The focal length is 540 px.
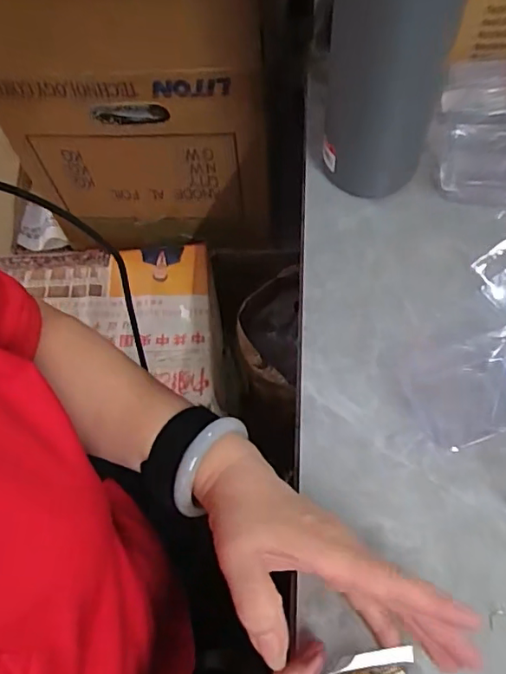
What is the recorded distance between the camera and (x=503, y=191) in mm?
458

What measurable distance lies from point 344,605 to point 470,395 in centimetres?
16.6

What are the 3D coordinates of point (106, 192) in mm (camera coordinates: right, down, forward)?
(-201, -198, 761)

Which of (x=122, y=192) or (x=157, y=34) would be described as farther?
(x=122, y=192)

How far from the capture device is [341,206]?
468mm

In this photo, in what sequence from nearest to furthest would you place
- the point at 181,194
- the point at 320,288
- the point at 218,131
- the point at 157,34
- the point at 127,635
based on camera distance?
the point at 127,635 → the point at 320,288 → the point at 157,34 → the point at 218,131 → the point at 181,194

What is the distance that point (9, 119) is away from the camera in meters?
0.660

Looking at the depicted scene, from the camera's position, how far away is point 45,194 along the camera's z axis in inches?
30.82

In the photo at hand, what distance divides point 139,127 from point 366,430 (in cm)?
47.6

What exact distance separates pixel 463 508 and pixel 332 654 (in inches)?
4.85

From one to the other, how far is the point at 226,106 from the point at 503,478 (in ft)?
1.596

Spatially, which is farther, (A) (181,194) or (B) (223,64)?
(A) (181,194)

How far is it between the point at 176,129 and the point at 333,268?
330mm

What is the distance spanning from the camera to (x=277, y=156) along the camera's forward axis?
0.682 meters

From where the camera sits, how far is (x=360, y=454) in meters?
0.365

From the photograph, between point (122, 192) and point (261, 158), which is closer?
point (261, 158)

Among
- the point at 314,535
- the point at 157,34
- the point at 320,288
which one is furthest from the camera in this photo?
the point at 157,34

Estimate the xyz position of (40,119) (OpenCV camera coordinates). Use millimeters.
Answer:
(-249, -254, 656)

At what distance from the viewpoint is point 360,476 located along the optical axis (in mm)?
359

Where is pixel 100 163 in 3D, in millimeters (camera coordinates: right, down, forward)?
(-196, -224, 717)

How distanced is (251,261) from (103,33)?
15.97 inches

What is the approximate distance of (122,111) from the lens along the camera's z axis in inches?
26.55

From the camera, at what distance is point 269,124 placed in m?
0.640
